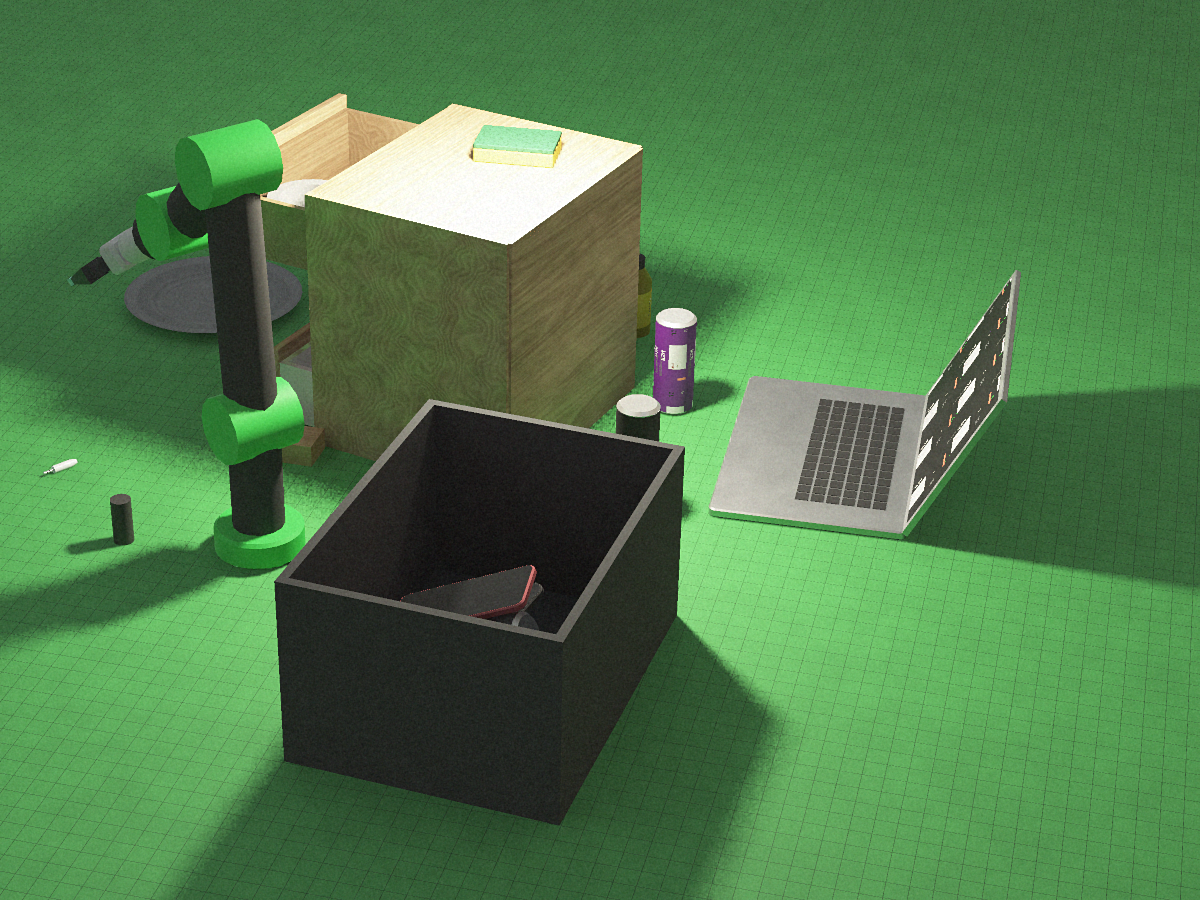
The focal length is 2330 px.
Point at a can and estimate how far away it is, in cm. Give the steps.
Pixel: (674, 360)
Edge pixels: (672, 414), (676, 308)
Size in the image = sqrt((676 - 672)^2 + (414 - 308)^2) = 106 px
True size: about 14.1 cm
Depth = focal length * true size / size in the image = 2330 * 14.1 / 106 = 309.9 cm
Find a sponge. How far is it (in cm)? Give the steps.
Pixel: (517, 146)
Edge pixels: (474, 142), (560, 149)
Size in the image = sqrt((560 - 474)^2 + (149 - 142)^2) = 86 px
True size: about 10.7 cm
Depth = focal length * true size / size in the image = 2330 * 10.7 / 86 = 289.9 cm
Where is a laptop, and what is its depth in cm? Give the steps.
Pixel: (864, 440)
Edge pixels: (709, 506), (1008, 384)
Size in the image = sqrt((1008 - 709)^2 + (506 - 384)^2) = 323 px
True size: about 39.3 cm
Depth = focal length * true size / size in the image = 2330 * 39.3 / 323 = 283.5 cm
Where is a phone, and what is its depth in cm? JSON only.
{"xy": [480, 594], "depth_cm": 237.0}
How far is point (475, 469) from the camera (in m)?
2.630
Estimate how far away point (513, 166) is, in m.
2.887
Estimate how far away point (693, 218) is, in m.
3.600
